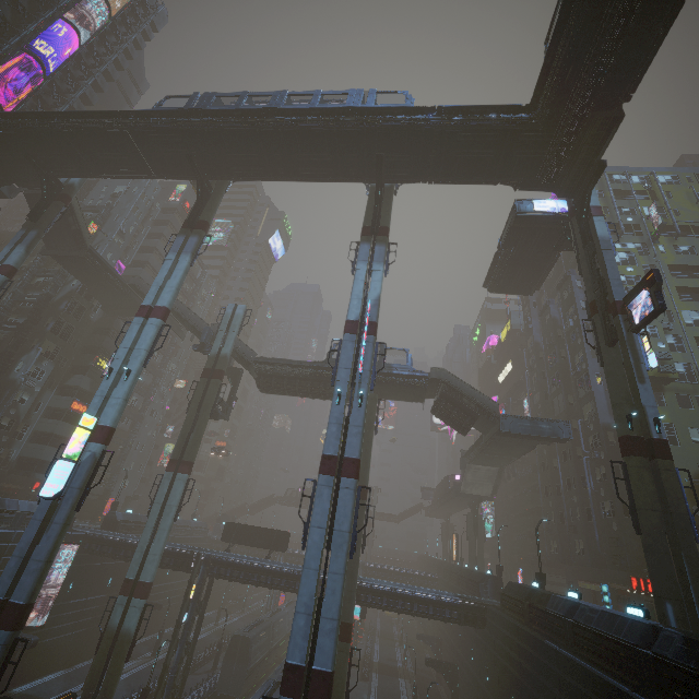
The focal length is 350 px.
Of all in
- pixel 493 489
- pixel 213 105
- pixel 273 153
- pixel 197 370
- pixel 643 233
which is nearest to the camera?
pixel 273 153

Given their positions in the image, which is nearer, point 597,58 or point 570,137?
point 597,58

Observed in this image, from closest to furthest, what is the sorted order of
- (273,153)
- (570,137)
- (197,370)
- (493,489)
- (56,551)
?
1. (56,551)
2. (570,137)
3. (273,153)
4. (493,489)
5. (197,370)

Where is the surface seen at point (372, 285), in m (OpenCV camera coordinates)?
(1.68, -4.57, 25.02)

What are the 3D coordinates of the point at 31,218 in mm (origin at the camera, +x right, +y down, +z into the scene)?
(-28638, -11740, 31438)

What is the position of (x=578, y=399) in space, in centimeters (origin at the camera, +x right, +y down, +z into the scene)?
(2424, 527, 3703)

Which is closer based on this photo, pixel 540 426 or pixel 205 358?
pixel 540 426

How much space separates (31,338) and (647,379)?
191 feet

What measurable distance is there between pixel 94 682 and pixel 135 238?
53.5 meters

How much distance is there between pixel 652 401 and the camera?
19.4m

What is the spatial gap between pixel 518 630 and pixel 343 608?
11698 mm

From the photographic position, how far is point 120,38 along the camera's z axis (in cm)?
4538

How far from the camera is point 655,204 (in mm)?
39219

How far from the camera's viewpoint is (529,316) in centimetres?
5372

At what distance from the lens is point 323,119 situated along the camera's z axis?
25.4 m

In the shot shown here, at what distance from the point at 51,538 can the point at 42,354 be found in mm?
31493

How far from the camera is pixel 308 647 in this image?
620 inches

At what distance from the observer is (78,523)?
1686 inches

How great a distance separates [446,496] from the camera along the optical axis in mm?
60062

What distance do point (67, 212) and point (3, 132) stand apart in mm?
7716

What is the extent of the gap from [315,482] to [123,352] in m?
16.1

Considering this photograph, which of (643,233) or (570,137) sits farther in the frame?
(643,233)

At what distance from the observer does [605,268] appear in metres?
24.1
